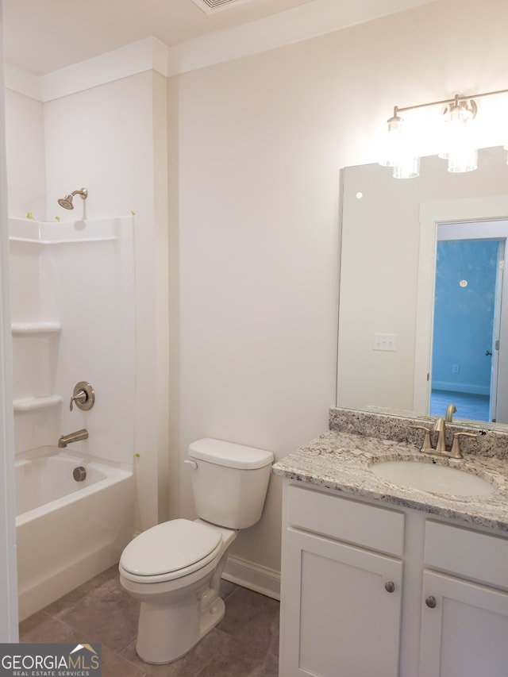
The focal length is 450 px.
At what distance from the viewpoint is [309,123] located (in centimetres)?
202

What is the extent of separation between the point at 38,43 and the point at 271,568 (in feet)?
9.54

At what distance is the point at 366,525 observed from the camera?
1415mm

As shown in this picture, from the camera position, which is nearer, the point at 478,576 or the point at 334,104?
the point at 478,576

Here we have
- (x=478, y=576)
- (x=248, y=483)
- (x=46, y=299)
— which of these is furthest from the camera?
(x=46, y=299)

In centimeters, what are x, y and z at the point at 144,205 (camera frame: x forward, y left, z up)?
(241, 58, 71)

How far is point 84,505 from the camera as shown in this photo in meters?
2.28

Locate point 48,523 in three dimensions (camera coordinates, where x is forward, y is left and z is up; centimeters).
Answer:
(212, 96, -87)

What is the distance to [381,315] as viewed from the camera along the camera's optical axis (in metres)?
1.91

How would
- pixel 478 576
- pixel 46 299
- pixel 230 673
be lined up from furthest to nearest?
pixel 46 299, pixel 230 673, pixel 478 576

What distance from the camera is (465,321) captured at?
5.74 ft

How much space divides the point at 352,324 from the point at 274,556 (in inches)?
47.9

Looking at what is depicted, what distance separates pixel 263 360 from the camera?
2.21 metres

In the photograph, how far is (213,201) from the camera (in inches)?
90.8

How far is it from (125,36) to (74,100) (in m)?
0.55

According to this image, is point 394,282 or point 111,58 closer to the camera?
point 394,282

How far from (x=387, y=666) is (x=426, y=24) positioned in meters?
2.26

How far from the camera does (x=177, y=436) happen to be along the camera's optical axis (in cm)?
253

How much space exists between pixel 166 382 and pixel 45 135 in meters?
1.69

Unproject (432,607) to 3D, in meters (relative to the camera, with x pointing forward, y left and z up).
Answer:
(1.31, -0.52, -0.78)

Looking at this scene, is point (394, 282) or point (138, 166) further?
point (138, 166)

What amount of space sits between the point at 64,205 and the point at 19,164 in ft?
1.44

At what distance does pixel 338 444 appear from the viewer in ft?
5.95
